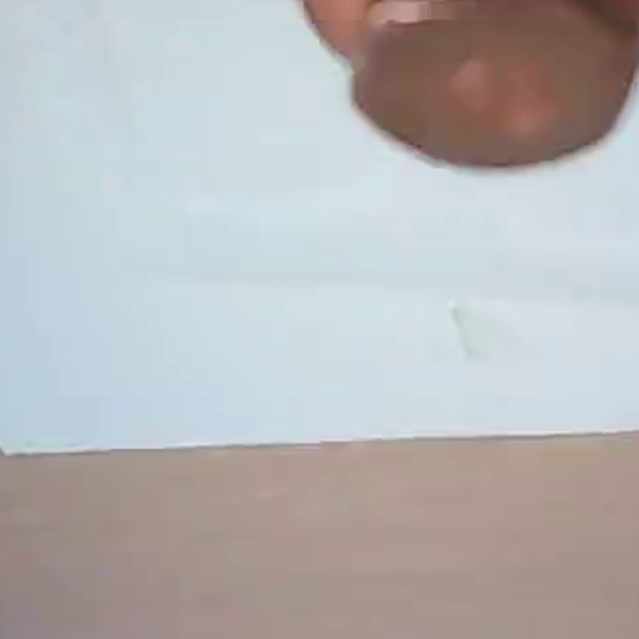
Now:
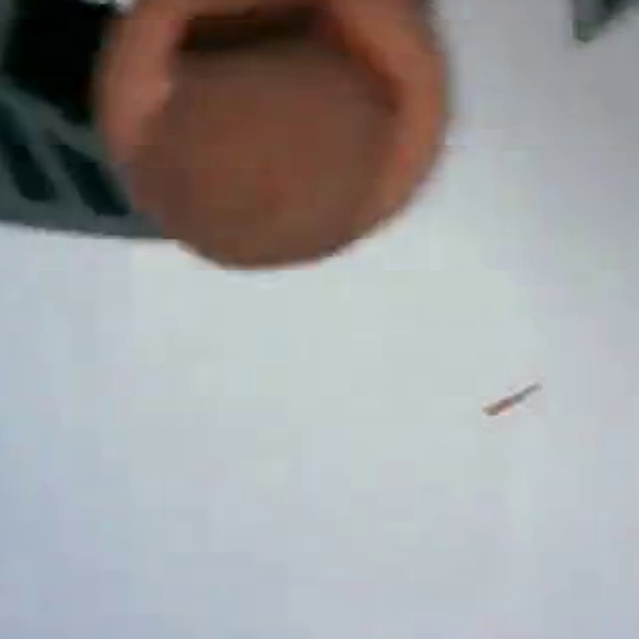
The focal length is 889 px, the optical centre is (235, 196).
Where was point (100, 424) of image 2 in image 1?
out of view
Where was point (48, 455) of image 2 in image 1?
out of view
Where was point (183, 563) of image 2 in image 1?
out of view
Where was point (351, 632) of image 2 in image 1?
out of view
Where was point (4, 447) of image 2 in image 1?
out of view
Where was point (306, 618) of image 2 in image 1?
out of view
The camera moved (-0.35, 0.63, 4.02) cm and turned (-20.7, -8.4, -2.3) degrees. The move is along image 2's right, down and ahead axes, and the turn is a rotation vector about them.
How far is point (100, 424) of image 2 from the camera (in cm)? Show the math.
Match in image 1: out of view, so can't triangulate
Depth by eye ≈ 19.6 cm
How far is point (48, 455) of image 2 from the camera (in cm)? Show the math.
Match in image 1: out of view, so can't triangulate
Depth by eye ≈ 19.1 cm
